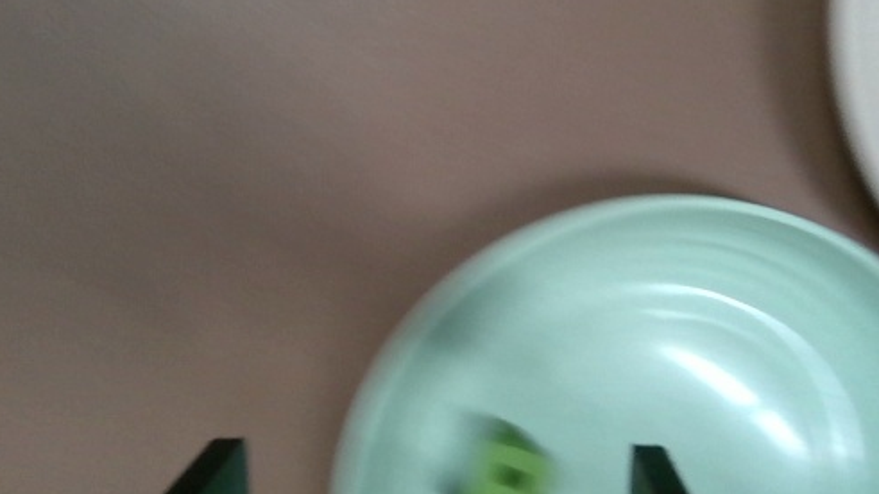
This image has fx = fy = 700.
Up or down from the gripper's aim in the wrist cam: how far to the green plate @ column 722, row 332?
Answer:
Up by 21 millimeters.
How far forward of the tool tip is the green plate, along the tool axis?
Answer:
Roughly 61 millimeters.
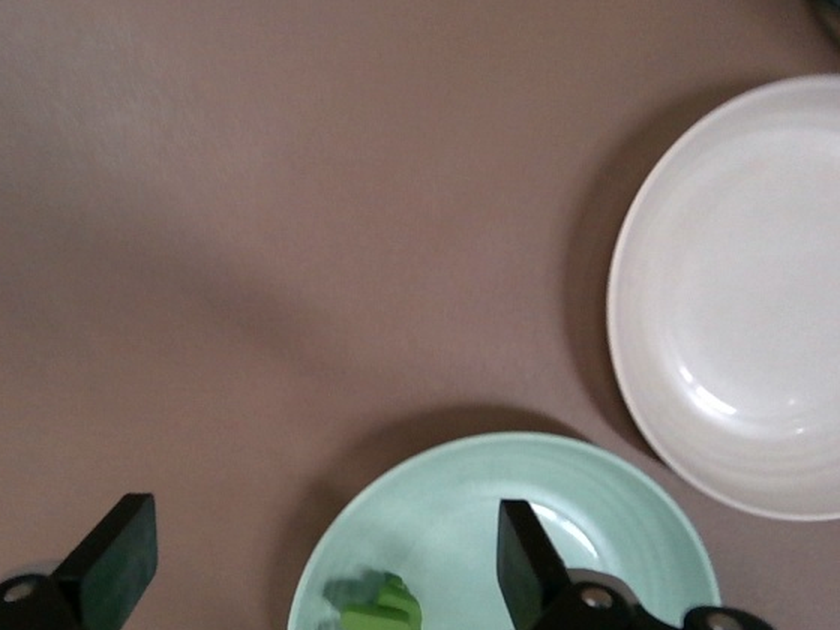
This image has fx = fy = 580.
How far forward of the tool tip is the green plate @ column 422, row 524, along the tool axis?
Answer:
Roughly 104 millimeters.
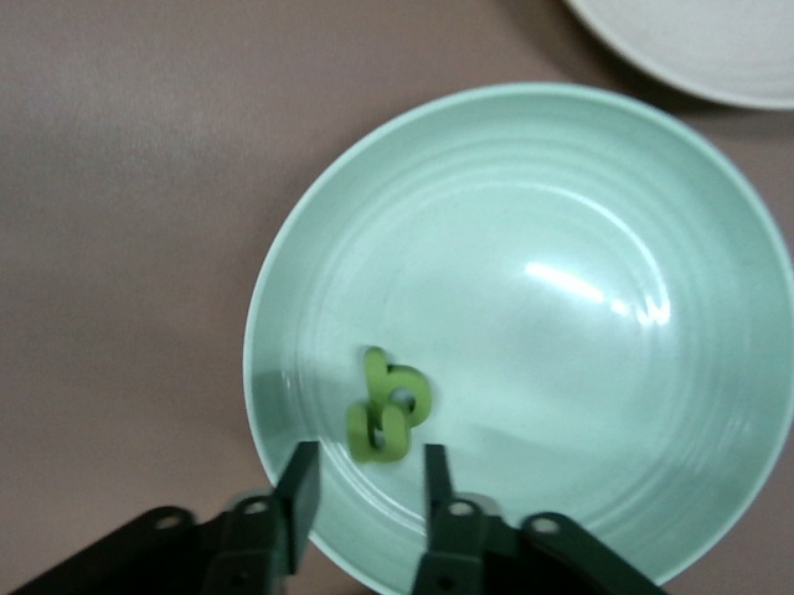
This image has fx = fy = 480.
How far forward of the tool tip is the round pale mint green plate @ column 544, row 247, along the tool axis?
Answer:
Roughly 28 millimeters.
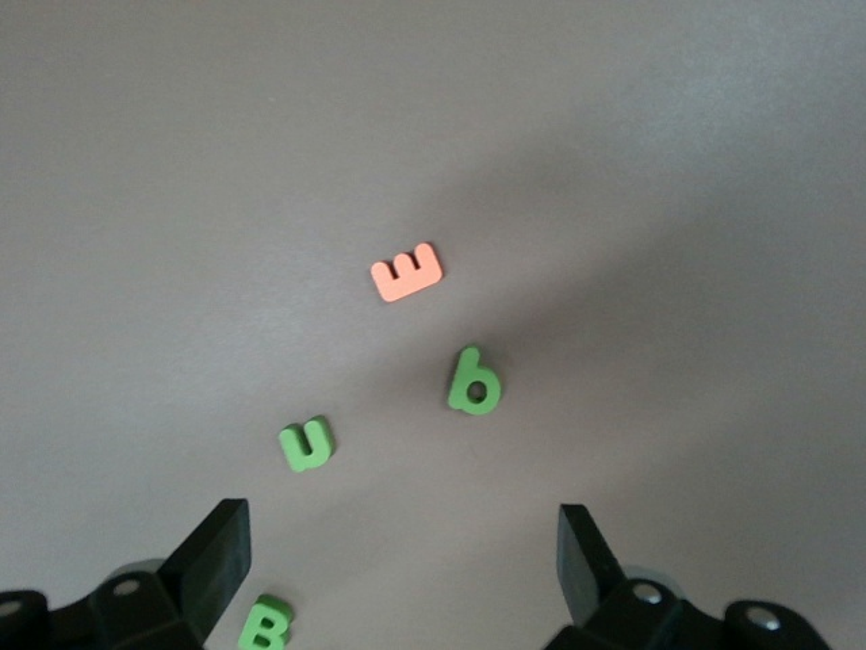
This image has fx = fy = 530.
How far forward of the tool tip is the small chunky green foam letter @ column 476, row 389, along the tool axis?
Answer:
Roughly 109 millimeters.
